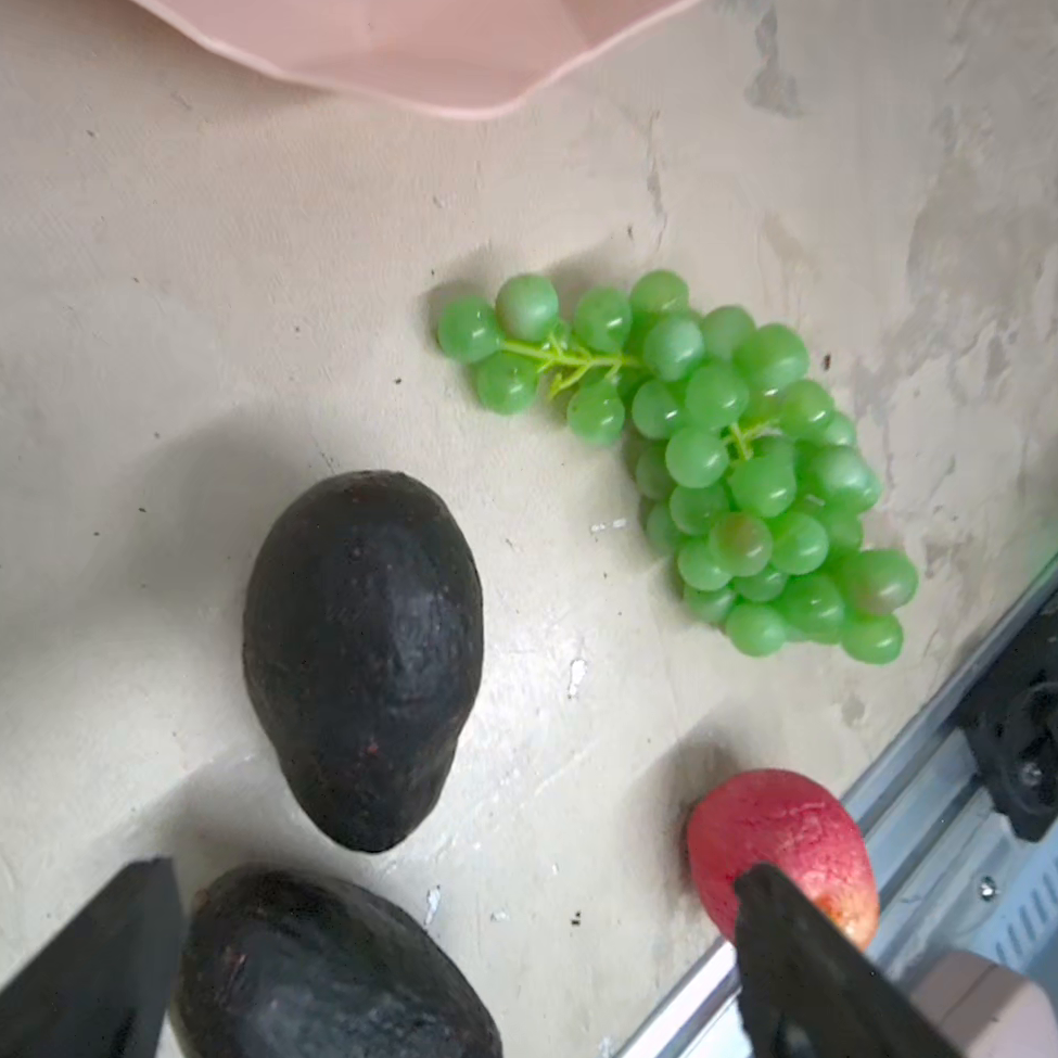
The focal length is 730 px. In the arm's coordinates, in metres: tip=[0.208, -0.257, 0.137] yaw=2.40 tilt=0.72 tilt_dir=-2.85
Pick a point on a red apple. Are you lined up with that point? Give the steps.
Red apple: pixel (769, 830)
Spot straight below the gripper: (328, 780)
Error right in the picture ≈ 0.136 m
Error up in the picture ≈ -0.029 m
Picture right, in the arm's axes = (cos(yaw), sin(yaw)) = (cos(2.40), sin(2.40)) = (-0.737, 0.675)
Picture up, in the arm's axes = (-sin(yaw), cos(yaw)) = (-0.675, -0.737)
Move = error right × picture right + error up × picture up = 0.136 × (-0.737, 0.675) + (-0.029) × (-0.675, -0.737) = (-0.081, 0.113) m
New position = tip + move = (0.208, -0.257) + (-0.081, 0.113) = (0.127, -0.144) m
Distance to move = √((-0.081)² + 0.113²) = 0.139 m
Lined up (within 0.02 m)? 0.139 ≥ 0.02, so no
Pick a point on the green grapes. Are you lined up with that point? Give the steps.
Green grapes: pixel (712, 459)
Spot straight below the gripper: (328, 780)
Error right in the picture ≈ 0.114 m
Error up in the picture ≈ 0.074 m
Picture right, in the arm's axes = (cos(yaw), sin(yaw)) = (cos(2.40), sin(2.40)) = (-0.737, 0.675)
Picture up, in the arm's axes = (-sin(yaw), cos(yaw)) = (-0.675, -0.737)
Move = error right × picture right + error up × picture up = 0.114 × (-0.737, 0.675) + 0.074 × (-0.675, -0.737) = (-0.134, 0.022) m
New position = tip + move = (0.208, -0.257) + (-0.134, 0.022) = (0.074, -0.235) m
Distance to move = √((-0.134)² + 0.022²) = 0.136 m
Lined up (within 0.02 m)? 0.136 ≥ 0.02, so no
